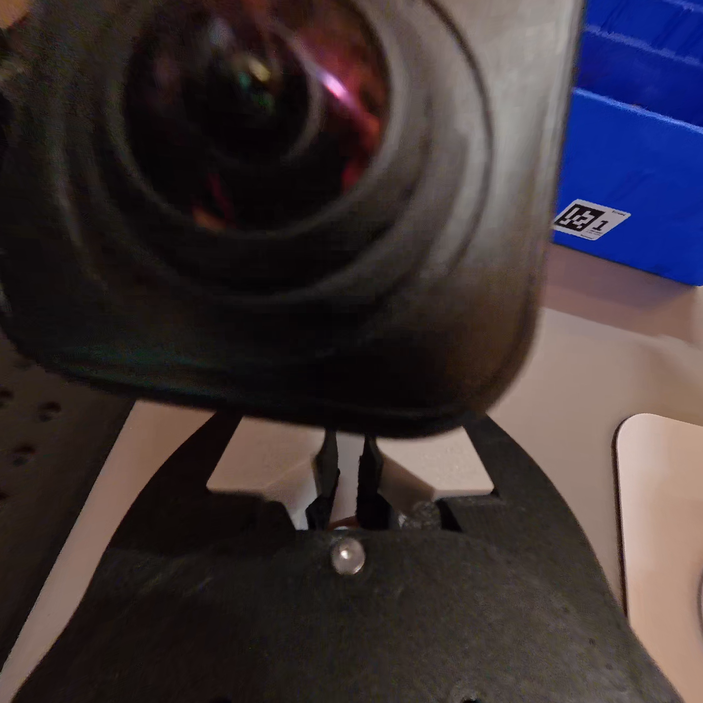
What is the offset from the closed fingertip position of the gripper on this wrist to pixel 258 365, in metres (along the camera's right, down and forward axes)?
(-0.010, 0.016, -0.122)

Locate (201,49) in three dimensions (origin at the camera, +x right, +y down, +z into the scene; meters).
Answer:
(-0.015, -0.030, 0.029)

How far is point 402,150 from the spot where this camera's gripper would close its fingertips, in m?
0.12

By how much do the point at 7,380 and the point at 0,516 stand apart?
6.6 cm

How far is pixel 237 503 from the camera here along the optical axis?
6.0cm

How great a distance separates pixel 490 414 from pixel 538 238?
191 mm

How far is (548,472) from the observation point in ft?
0.62

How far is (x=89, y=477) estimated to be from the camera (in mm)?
157

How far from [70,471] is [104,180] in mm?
188

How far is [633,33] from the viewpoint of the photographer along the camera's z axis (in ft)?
0.84

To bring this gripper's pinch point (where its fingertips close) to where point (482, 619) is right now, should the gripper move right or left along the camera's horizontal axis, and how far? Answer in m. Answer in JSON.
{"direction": "right", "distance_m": 0.018}

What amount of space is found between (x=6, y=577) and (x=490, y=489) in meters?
0.21

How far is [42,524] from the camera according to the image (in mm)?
142

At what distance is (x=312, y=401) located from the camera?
31 mm

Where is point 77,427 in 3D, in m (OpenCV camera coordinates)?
(-0.143, 0.039, 0.154)

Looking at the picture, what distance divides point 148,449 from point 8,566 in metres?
0.07

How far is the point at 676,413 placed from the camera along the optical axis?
0.21m

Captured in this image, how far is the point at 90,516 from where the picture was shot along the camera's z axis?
15.5 centimetres

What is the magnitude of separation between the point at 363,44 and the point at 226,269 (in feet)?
0.08

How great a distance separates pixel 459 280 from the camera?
2.8 centimetres

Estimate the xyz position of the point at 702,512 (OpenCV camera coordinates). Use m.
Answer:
(0.226, 0.103, 0.190)
